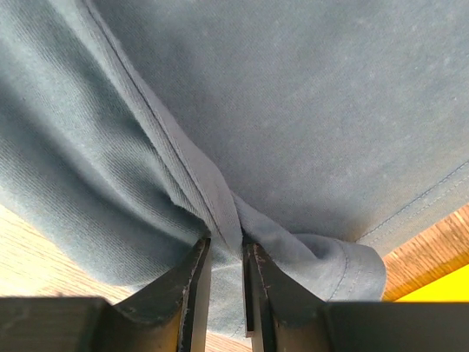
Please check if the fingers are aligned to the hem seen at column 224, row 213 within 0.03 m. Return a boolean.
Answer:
True
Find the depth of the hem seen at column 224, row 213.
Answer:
0.142 m
